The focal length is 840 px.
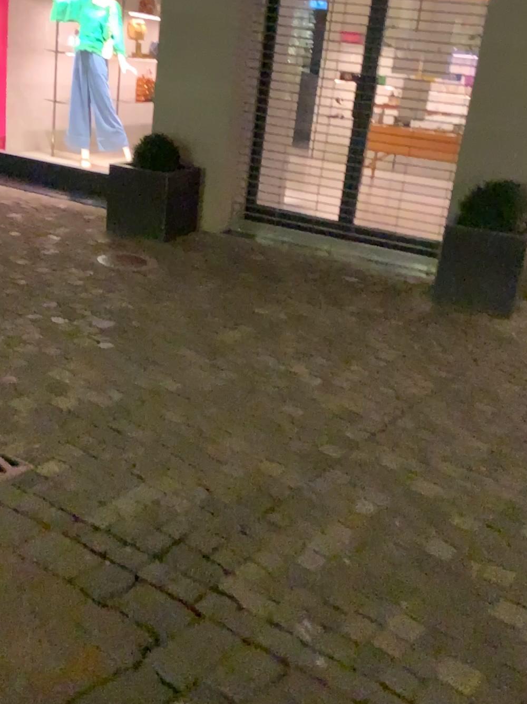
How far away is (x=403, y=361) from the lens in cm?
417

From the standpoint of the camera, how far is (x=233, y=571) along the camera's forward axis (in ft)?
7.88

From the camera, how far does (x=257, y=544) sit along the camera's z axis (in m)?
2.55

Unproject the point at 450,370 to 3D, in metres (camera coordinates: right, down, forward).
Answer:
(0.92, 0.09, 4.15)

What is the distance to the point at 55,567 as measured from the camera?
2310 millimetres

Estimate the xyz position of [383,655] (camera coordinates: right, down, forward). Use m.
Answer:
(0.30, 0.76, 2.14)

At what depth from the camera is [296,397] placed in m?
3.62

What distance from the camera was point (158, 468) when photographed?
9.57ft

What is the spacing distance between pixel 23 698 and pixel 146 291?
3.06 m

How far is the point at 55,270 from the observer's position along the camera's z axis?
192 inches

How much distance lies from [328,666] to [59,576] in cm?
75

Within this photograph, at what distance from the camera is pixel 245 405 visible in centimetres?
349

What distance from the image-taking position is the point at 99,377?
3581 mm

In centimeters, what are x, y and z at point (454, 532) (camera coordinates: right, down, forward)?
(61, 58, 272)
